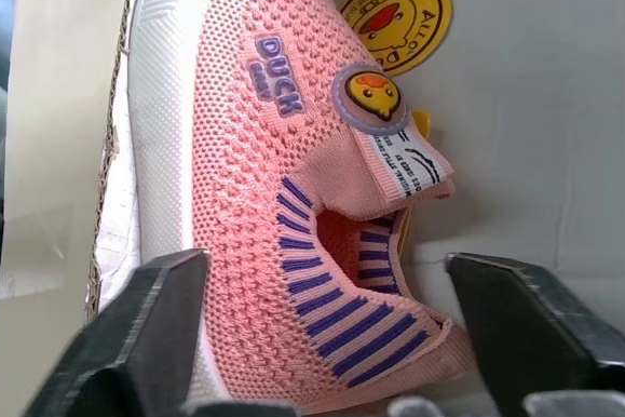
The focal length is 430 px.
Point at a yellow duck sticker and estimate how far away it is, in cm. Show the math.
Pixel: (371, 90)
Edge pixels: (350, 77), (398, 107)
Size in pixels = sqrt((398 - 350)^2 + (107 - 77)^2) = 57 px
Real size: about 1.6 cm
Distance = focal length * real size / size in pixels = 430 * 1.6 / 57 = 12.1 cm
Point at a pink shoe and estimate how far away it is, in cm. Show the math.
Pixel: (307, 148)
Edge pixels: (140, 212), (451, 177)
Size in pixels = sqrt((451 - 140)^2 + (212 - 177)^2) = 313 px
Real size: about 8.1 cm
Distance = focal length * real size / size in pixels = 430 * 8.1 / 313 = 11.1 cm
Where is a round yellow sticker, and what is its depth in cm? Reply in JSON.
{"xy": [401, 25], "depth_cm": 15.3}
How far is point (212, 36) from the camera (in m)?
0.112
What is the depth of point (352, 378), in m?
0.105
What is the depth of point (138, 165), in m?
0.110
